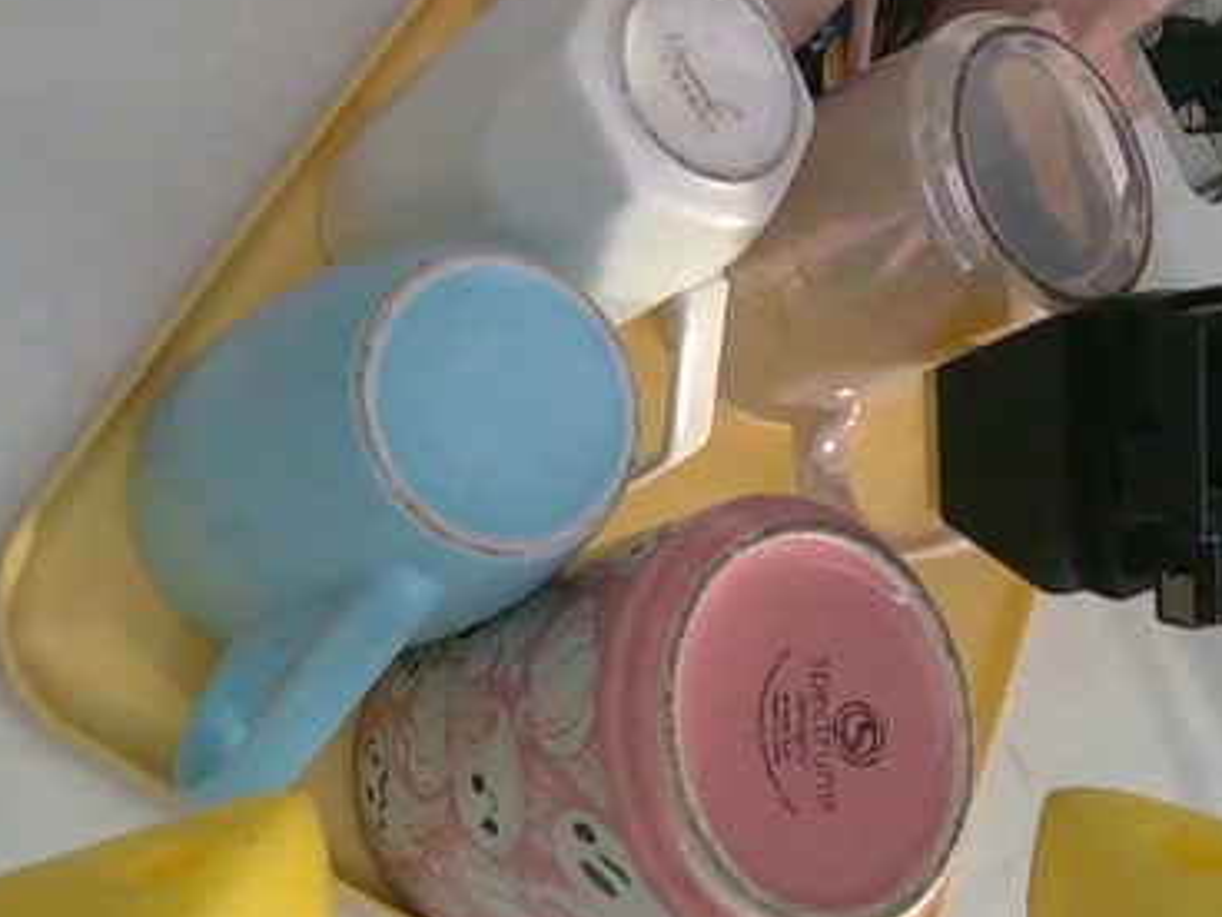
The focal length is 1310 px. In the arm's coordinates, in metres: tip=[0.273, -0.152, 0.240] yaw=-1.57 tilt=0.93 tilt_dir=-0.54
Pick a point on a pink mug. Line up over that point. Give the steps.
Pink mug: at (692, 775)
Where the gripper would land: (73, 816)
Error right in the picture ≈ 0.074 m
Error up in the picture ≈ 0.007 m
Picture right, in the arm's axes = (cos(yaw), sin(yaw)) = (cos(-1.57), sin(-1.57)) = (0.001, -1.000)
Picture up, in the arm's axes = (-sin(yaw), cos(yaw)) = (1.000, 0.001)
Move = error right × picture right + error up × picture up = 0.074 × (0.001, -1.000) + 0.007 × (1.000, 0.001) = (0.007, -0.074) m
Goal = tip + move = (0.273, -0.152) + (0.007, -0.074) = (0.280, -0.226) m
Length of the move = √(0.007² + (-0.074)²) = 0.074 m
Already lined up (within 0.02 m)? 0.074 ≥ 0.02, so no
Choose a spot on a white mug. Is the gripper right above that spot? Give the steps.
White mug: at (596, 124)
Where the gripper would land: (73, 816)
Error right in the picture ≈ 0.060 m
Error up in the picture ≈ 0.128 m
Picture right, in the arm's axes = (cos(yaw), sin(yaw)) = (cos(-1.57), sin(-1.57)) = (0.001, -1.000)
Picture up, in the arm's axes = (-sin(yaw), cos(yaw)) = (1.000, 0.001)
Move = error right × picture right + error up × picture up = 0.060 × (0.001, -1.000) + 0.128 × (1.000, 0.001) = (0.128, -0.060) m
Goal = tip + move = (0.273, -0.152) + (0.128, -0.060) = (0.401, -0.212) m
Length of the move = √(0.128² + (-0.060)²) = 0.141 m
Lined up (within 0.02 m)? 0.141 ≥ 0.02, so no
